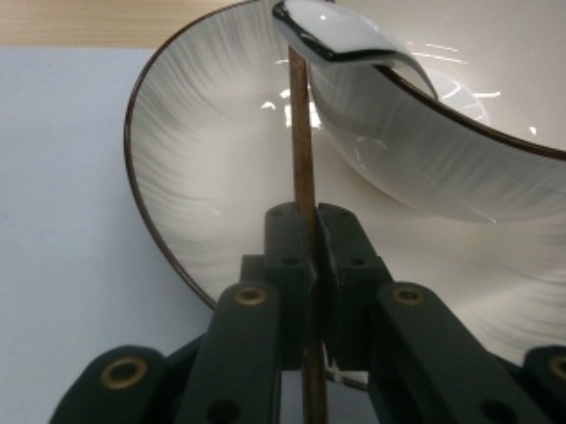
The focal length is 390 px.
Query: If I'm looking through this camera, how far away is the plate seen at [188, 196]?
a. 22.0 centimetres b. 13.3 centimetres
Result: b
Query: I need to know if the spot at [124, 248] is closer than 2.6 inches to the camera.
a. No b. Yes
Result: a
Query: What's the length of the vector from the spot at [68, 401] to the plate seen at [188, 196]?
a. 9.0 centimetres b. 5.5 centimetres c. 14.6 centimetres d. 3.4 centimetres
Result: a
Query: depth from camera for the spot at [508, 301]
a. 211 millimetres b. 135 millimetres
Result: b
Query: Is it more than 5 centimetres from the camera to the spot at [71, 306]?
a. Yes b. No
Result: a
